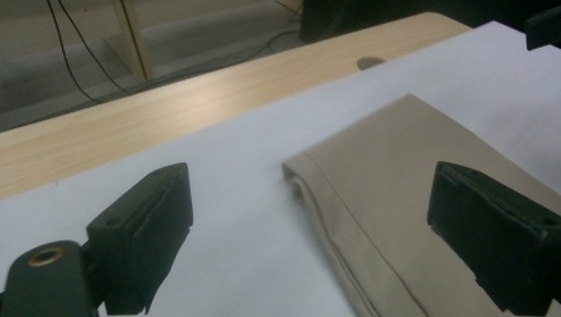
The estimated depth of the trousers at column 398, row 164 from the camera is 22.5 cm.
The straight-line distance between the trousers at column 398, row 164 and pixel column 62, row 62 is 170.9 cm.
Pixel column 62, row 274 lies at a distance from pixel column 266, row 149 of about 18.3 cm.
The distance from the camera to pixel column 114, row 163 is 21.0 cm.
